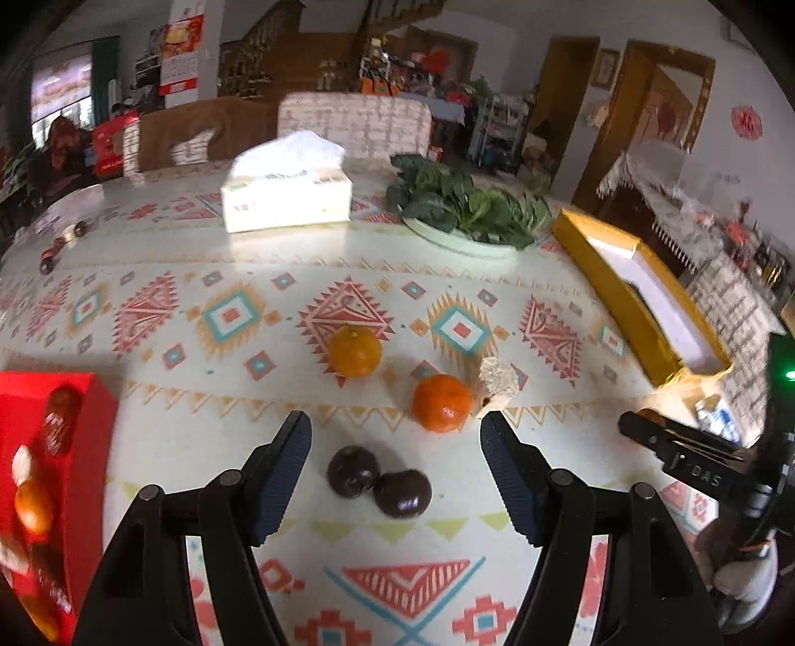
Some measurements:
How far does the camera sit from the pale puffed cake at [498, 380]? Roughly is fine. It's about 19 cm away.
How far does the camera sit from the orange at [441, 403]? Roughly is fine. It's about 17 cm away.
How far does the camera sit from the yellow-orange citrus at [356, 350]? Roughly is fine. It's about 18 cm away.
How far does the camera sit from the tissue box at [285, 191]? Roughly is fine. It's about 28 cm away.
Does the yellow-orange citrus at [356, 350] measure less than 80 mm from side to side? Yes.
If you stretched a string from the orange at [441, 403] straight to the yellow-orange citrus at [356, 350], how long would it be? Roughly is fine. The distance is about 6 cm.
